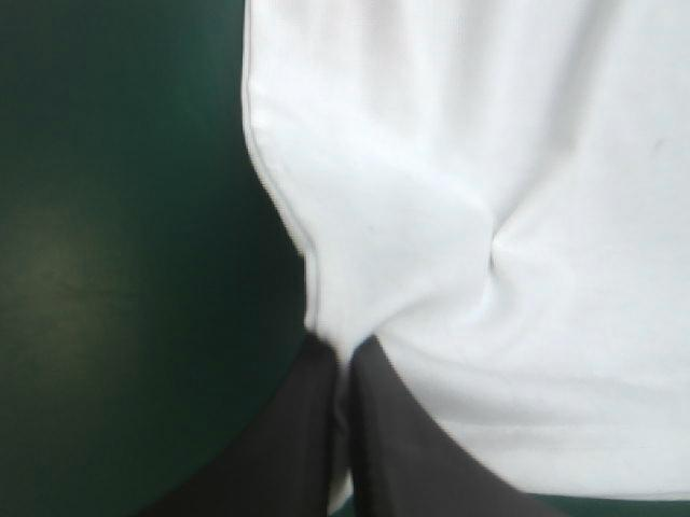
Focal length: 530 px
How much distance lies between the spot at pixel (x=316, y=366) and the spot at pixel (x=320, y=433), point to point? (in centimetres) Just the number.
1.7
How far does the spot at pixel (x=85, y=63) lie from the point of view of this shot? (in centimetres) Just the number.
19.6
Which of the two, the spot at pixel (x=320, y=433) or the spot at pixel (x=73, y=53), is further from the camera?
spot at pixel (x=73, y=53)
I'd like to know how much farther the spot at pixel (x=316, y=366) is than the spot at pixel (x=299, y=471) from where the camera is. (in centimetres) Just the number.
3.0
